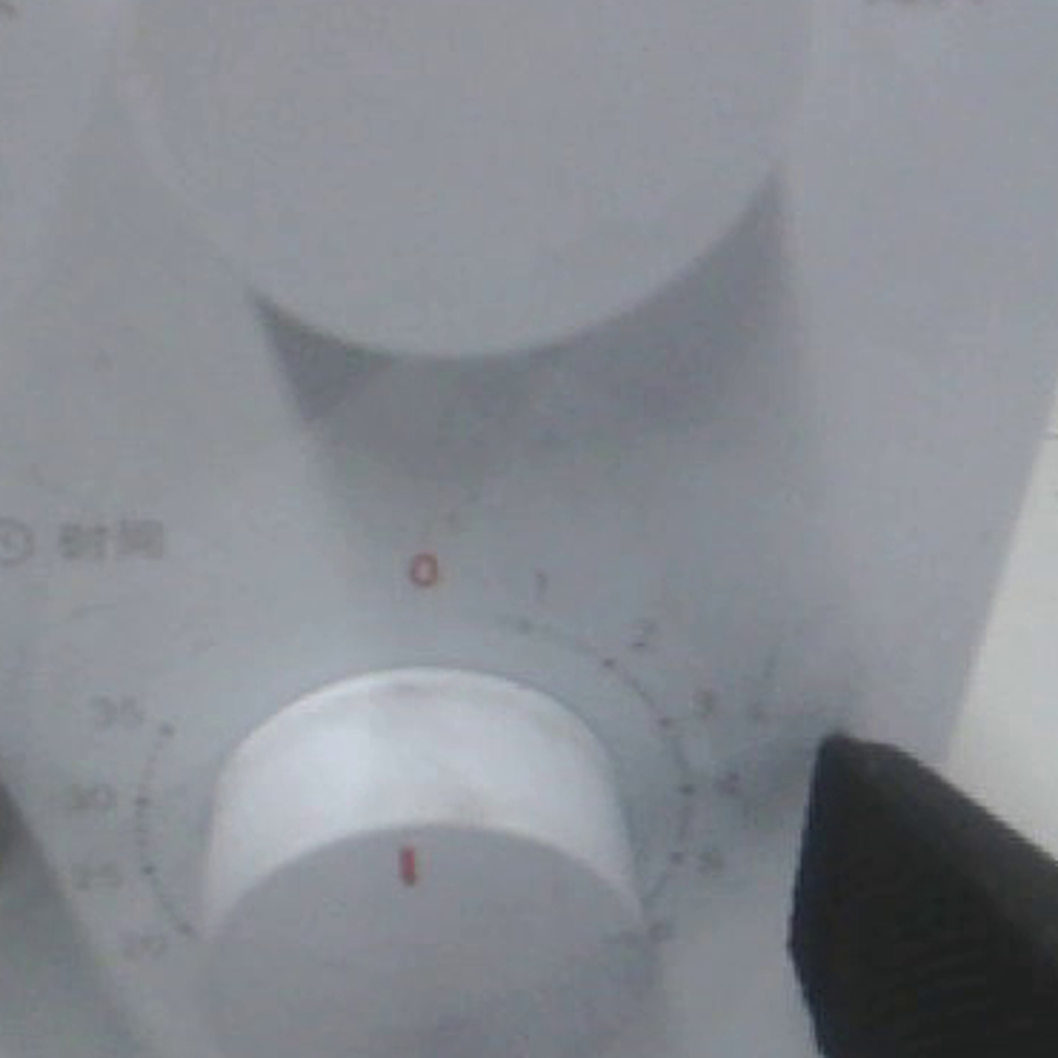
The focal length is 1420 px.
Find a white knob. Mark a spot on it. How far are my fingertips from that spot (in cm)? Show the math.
Where the fingertips would meet: pixel (393, 847), depth ~ 12.0 cm
White knob: pixel (421, 905), depth ~ 10.9 cm
Forward = object depth - fingertip depth = 10.9 - 12.0 = -1.1 cm
Right of the fingertips ~ 0.2 cm
Down from the fingertips ~ 0.2 cm
Total distance = sqrt(forward**2 + right**2 + down**2) = sqrt((-1.1)**2 + 0.2**2 + 0.2**2) = 1.1 cm
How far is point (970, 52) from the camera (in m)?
0.093
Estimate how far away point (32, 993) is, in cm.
13.8
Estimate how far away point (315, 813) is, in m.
0.109
